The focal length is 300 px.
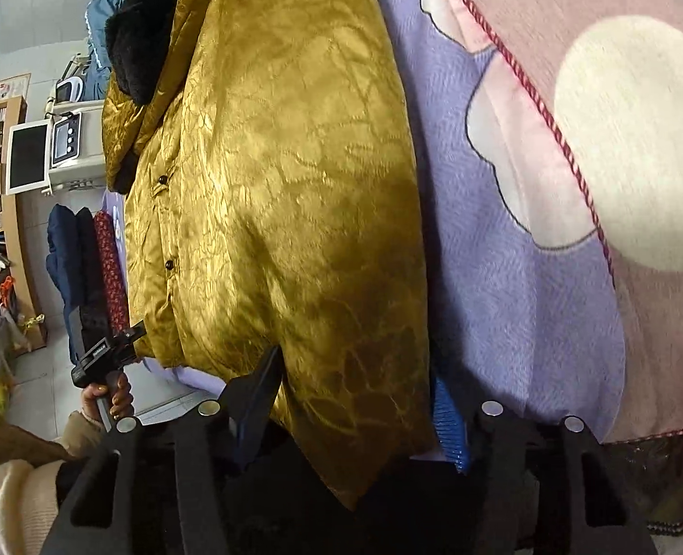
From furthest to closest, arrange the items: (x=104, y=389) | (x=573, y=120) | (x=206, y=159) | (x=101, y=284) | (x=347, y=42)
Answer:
1. (x=101, y=284)
2. (x=104, y=389)
3. (x=206, y=159)
4. (x=347, y=42)
5. (x=573, y=120)

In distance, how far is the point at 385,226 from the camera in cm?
8.6

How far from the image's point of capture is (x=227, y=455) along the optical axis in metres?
0.07

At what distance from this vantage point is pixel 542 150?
0.213 feet

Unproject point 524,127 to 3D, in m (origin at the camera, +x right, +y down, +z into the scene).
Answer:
(0.053, -0.044, 0.067)

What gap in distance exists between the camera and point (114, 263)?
692 mm

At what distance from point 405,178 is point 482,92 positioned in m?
0.04

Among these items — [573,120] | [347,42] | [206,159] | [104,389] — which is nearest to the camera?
[573,120]

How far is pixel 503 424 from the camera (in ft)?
0.22

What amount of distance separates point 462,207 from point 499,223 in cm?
1.3

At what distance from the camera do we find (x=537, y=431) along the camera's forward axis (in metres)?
0.06

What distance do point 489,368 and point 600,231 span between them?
6.1cm

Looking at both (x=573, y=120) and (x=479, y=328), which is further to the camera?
(x=479, y=328)

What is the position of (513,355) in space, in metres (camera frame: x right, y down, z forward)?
(0.058, 0.027, 0.087)

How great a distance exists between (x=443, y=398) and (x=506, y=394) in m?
0.03

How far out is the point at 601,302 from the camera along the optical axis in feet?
0.20

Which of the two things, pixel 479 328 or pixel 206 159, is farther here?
pixel 206 159

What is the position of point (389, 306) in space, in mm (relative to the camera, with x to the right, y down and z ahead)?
(15, 9, 91)

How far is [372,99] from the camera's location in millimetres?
80

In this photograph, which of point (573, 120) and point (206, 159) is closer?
point (573, 120)

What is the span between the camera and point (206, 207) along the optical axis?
6.55 inches

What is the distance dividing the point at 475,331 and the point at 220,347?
0.16 m
